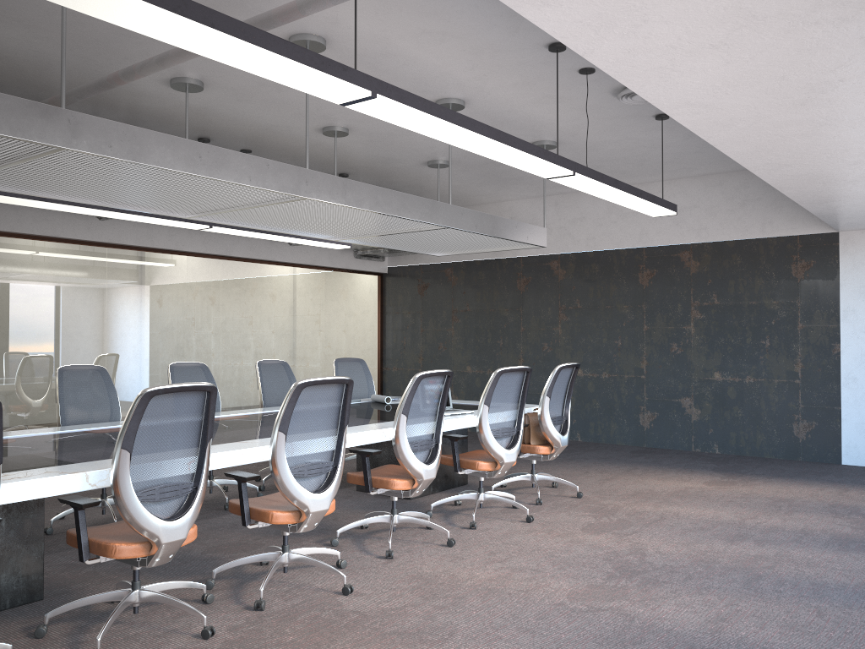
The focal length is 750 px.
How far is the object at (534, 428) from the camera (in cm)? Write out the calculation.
Endpoints: (535, 410), (535, 444)
Physical size ≈ 29.5 cm
Apparent size = 444 - 410 = 34 px
Distance from the camera = focal length × physical size / apparent size = 750 × 29.5 / 34 = 650.7 cm
